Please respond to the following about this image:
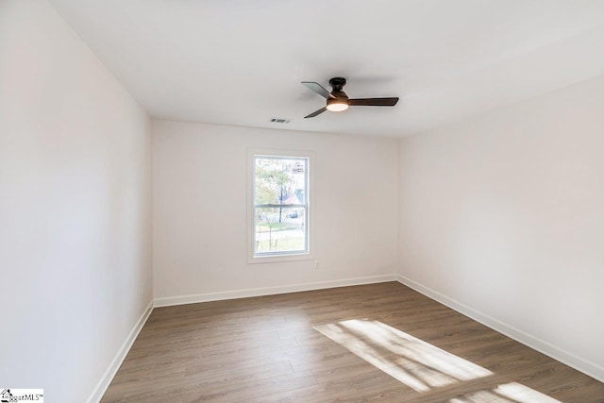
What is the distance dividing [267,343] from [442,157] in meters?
3.33

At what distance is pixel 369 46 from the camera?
5.71ft

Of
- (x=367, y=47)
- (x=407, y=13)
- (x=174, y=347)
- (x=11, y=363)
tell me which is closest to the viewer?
(x=11, y=363)

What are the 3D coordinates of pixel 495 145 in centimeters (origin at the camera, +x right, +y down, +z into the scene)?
(222, -64, 292)

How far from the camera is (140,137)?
2.90m

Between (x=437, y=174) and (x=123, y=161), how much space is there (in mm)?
3912

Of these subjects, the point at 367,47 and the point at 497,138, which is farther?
the point at 497,138

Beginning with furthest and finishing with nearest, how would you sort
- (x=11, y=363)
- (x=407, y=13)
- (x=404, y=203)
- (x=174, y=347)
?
1. (x=404, y=203)
2. (x=174, y=347)
3. (x=407, y=13)
4. (x=11, y=363)

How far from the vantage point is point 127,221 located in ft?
8.23

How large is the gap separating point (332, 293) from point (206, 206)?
233 cm

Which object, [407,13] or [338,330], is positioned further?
[338,330]

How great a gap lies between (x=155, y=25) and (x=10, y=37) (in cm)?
67

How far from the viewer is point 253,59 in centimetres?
190

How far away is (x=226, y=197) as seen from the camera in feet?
12.3

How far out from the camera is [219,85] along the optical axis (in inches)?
92.2

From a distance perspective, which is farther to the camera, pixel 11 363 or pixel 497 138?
pixel 497 138

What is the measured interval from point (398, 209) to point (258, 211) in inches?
99.1

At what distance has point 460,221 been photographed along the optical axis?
3.39 metres

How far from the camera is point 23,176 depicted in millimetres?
1150

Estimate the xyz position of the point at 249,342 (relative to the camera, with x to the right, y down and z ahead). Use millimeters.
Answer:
(-547, 1467, 2662)

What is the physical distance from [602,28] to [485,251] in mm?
2273

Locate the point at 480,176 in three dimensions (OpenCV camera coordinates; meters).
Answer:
(2.18, -0.31, 3.11)

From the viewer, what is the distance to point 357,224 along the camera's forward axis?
4402 millimetres
